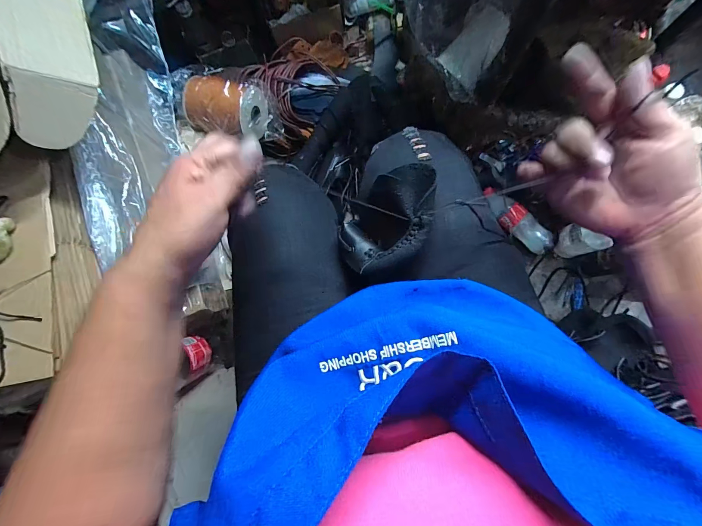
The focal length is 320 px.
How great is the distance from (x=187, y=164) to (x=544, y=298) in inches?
29.90

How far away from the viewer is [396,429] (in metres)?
0.180

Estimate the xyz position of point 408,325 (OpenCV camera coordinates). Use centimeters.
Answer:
(3.4, 3.7, 19.0)

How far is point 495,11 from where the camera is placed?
0.415m

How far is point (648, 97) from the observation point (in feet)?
0.716

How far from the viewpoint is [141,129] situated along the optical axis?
528 mm

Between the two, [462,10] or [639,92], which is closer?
[639,92]

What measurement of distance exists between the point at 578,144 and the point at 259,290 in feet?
1.032

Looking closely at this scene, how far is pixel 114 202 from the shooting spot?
37.7cm

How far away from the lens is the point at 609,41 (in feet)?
1.476

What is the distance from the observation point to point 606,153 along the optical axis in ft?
0.762

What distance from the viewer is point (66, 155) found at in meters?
0.358

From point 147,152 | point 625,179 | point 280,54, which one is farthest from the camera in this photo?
point 280,54

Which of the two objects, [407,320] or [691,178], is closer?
[407,320]

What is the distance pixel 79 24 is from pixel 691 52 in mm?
1157

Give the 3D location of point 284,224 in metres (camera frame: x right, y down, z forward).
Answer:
(-0.072, -0.041, 0.345)

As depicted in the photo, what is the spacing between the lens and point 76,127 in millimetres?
315

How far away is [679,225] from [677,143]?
0.058 meters

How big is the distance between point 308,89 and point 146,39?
0.331 m

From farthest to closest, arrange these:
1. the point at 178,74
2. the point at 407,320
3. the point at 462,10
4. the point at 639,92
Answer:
the point at 178,74
the point at 462,10
the point at 639,92
the point at 407,320

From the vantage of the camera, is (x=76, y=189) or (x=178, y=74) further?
(x=178, y=74)

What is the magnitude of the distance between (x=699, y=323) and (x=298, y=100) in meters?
0.749

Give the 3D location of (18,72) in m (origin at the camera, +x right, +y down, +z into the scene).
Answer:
(-0.285, -0.163, 0.276)
